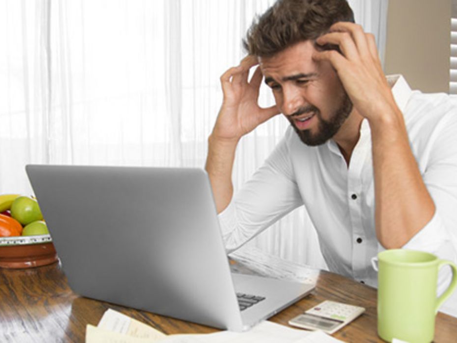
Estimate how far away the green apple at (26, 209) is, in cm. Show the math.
Edge pixels: (10, 215), (39, 205)
Real size ~ 6.8 cm
Size in the image = sqrt((39 - 10)**2 + (215 - 205)**2) = 31 px
Focal length ~ 530 px
Distance = focal length * real size / size in the image = 530 * 6.8 / 31 = 116.3 cm
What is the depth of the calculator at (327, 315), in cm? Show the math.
Edge pixels: (288, 324), (365, 310)
Real size ~ 12.1 cm
Size in the image = sqrt((365 - 288)**2 + (324 - 310)**2) = 78 px
Distance = focal length * real size / size in the image = 530 * 12.1 / 78 = 82.2 cm
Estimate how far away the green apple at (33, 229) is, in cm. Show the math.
Edge pixels: (21, 234), (49, 232)
Real size ~ 6.0 cm
Size in the image = sqrt((49 - 21)**2 + (234 - 232)**2) = 28 px
Distance = focal length * real size / size in the image = 530 * 6.0 / 28 = 113.6 cm
